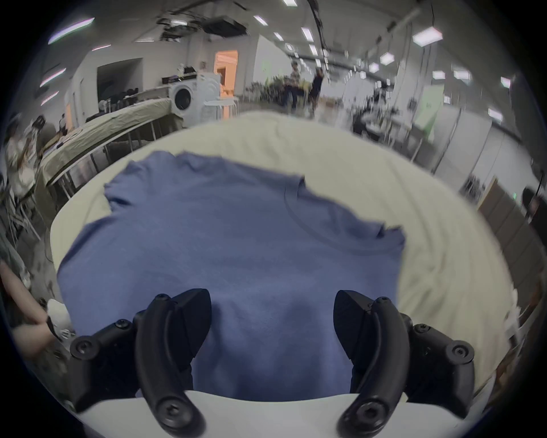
Prompt: Less than 6.4 in between the lens and the spot at pixel (406,209)? (yes/no)
Response: no

Prompt: i need the depth for the spot at pixel (179,176)
(in inches) A rough figure will do. Reply in plain English.
Response: The spot at pixel (179,176) has a depth from the camera of 9 in.

Prompt: Let me know the depth of the spot at pixel (188,110). (in inches) A rough figure will do. Reply in plain English.
Response: The spot at pixel (188,110) lies at roughly 68 in from the camera.

Prompt: what is the distance from camera to the spot at pixel (249,214) minus the distance to the spot at pixel (249,302)
(in inches) A rough figure will do. Reply in plain English.
Response: The depth of the spot at pixel (249,214) minus the depth of the spot at pixel (249,302) comes out to 3 in.

Prompt: depth of the spot at pixel (202,245)
(in inches) A rough figure will do. Reply in plain English.
Response: Along the camera's viewing axis, the spot at pixel (202,245) is 6 in out.

Prompt: depth from camera for the spot at pixel (376,278)
(in inches) A rough figure will do. Reply in plain English.
Response: The camera is separated from the spot at pixel (376,278) by 6 in.

